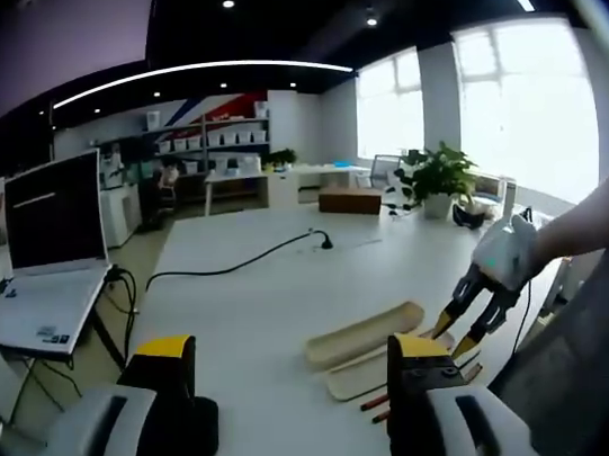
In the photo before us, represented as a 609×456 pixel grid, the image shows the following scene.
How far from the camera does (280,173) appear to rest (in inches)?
134.25

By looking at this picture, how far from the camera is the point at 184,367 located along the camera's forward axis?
7.6 centimetres

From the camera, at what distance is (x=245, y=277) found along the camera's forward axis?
58.7 centimetres

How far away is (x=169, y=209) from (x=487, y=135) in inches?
229.88

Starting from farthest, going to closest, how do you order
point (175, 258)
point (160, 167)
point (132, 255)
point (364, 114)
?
point (160, 167)
point (364, 114)
point (132, 255)
point (175, 258)

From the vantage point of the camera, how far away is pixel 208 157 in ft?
18.396

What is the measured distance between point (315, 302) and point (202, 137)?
20.077 ft

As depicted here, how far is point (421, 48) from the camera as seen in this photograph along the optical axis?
2568mm

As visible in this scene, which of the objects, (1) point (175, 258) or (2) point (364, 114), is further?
(2) point (364, 114)

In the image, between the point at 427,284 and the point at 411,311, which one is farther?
the point at 427,284

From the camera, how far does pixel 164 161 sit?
519.4cm

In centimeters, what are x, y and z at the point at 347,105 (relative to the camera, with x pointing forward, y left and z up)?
(507.8, -102.0, 291.5)

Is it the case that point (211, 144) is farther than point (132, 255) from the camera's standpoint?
Yes

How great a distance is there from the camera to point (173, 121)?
16.471ft

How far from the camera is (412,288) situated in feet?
1.632

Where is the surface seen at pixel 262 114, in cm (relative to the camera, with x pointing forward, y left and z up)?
(568.4, 108.6, 297.8)

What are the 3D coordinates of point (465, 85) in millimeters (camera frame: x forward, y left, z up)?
(2169, -2121, 1881)

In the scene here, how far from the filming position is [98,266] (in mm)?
355

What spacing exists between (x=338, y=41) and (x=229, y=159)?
149.04 inches

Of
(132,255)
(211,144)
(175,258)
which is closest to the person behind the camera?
(175,258)

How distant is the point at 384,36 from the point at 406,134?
1.846 m

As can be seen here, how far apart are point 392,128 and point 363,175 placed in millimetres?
1362

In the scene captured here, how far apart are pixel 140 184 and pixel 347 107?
16.463 ft
